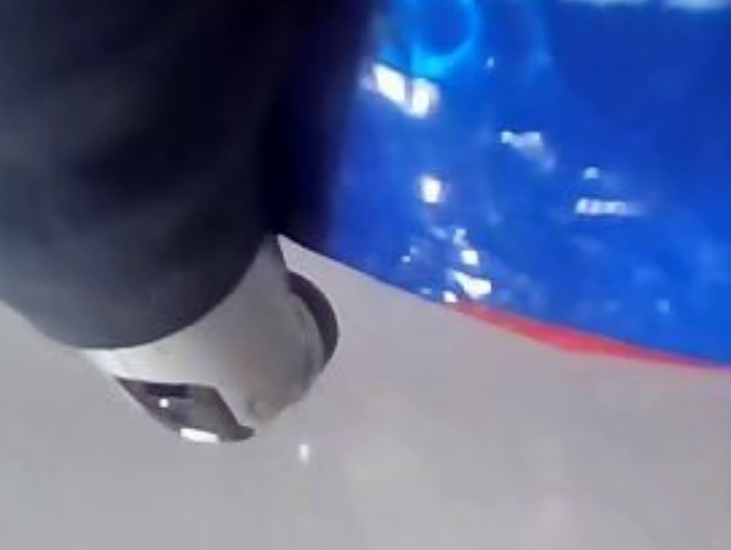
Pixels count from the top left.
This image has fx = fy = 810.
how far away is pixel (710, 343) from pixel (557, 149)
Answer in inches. It comes to 1.0 in.
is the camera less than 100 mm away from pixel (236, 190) yes
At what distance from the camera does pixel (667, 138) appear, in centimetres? Approximately 7.3 cm.
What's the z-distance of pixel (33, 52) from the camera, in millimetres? The camera is 58 mm from pixel (33, 52).
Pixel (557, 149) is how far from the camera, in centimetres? About 7.6 cm.
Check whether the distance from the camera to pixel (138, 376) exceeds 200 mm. no
